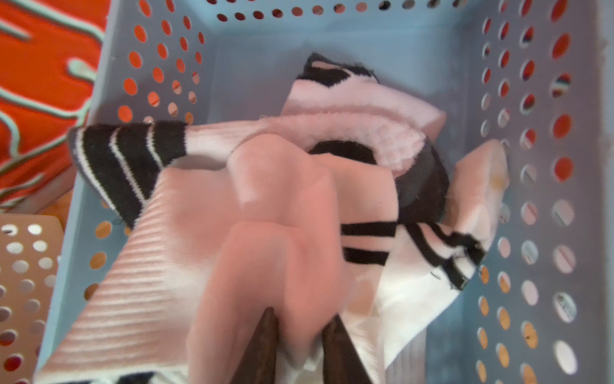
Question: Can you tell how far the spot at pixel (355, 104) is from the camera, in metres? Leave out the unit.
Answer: 0.130

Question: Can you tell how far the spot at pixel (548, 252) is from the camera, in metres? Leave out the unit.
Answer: 0.094

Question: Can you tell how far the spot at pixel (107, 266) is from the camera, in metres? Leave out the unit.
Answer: 0.130

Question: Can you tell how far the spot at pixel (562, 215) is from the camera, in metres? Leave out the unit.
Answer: 0.089

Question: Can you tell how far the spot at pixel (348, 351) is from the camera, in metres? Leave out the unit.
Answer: 0.071

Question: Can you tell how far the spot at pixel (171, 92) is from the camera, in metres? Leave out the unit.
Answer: 0.160

